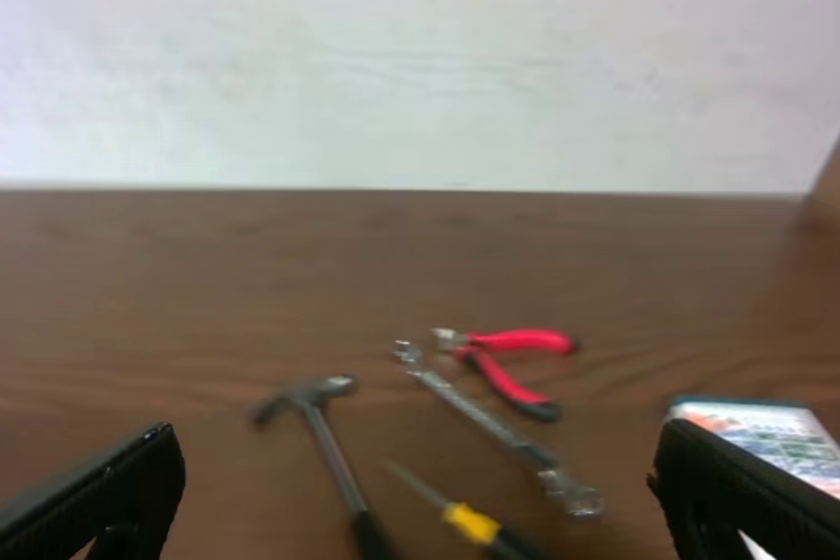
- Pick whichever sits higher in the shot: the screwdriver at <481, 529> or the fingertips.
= The fingertips
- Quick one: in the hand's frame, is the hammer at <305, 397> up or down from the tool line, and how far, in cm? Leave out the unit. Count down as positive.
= 12.9
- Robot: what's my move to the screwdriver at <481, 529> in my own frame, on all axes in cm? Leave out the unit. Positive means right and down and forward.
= (3.5, 14.2, 10.1)
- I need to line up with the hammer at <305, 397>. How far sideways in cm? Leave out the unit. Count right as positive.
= -6.6
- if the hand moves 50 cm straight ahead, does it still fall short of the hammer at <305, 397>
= Nope
